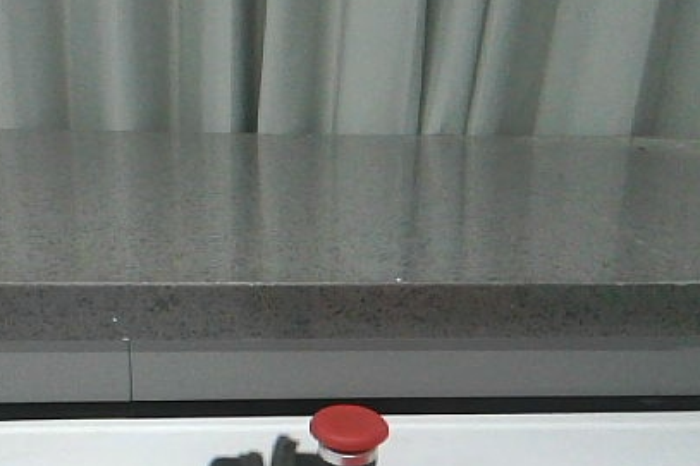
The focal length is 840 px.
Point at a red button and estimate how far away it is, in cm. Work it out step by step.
Position in the image: (350, 429)
Opposite edges: (310, 429), (387, 429)
Apparent span = 387 − 310 = 77 px
Physical span ≈ 3.8 cm
Distance from the camera = focal length × physical span / apparent span = 840 × 3.8 / 77 = 41.5 cm
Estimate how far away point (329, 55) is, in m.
1.03
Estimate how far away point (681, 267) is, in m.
0.59
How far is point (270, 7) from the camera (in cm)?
99.5
